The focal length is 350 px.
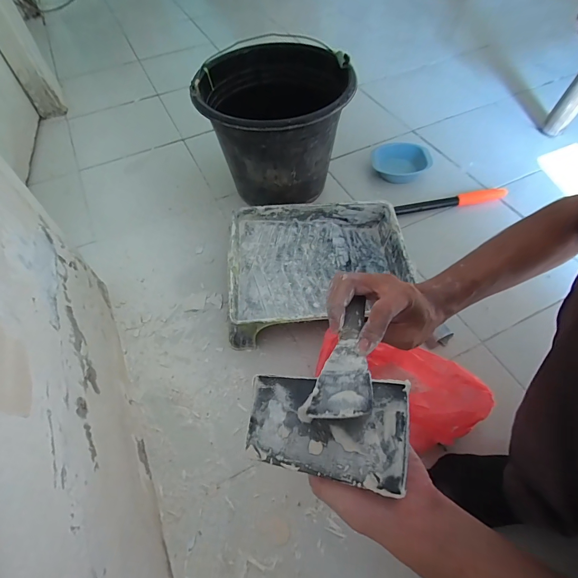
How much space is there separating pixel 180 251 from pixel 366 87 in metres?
0.843

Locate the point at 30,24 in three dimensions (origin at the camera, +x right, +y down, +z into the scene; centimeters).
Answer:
(-118.0, -121.2, 161.0)

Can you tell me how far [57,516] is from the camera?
0.315m

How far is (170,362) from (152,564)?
295 mm

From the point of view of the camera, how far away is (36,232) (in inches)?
19.98

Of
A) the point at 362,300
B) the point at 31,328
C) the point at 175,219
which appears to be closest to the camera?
the point at 362,300

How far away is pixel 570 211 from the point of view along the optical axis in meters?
0.419

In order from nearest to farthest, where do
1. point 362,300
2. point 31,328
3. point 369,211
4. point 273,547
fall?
point 362,300 < point 31,328 < point 273,547 < point 369,211

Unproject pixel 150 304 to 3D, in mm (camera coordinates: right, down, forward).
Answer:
(-278, 31, 709)

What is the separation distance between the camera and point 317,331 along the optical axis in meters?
0.657

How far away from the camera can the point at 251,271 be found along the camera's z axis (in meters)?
0.689

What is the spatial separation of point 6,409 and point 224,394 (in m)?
0.339

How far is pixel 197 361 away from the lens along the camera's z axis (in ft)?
2.094

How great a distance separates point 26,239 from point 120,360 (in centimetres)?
27.0

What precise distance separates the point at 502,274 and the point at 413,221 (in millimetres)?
438

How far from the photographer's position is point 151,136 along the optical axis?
40.40 inches

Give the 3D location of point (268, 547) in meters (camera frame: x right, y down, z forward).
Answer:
(-0.029, 0.355, 0.484)

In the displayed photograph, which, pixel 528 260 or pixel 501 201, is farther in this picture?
pixel 501 201

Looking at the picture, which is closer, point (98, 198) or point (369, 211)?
point (369, 211)

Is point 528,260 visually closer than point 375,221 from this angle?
Yes

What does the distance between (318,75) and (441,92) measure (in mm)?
687

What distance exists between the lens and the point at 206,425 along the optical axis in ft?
1.890

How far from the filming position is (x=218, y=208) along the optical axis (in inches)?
34.37
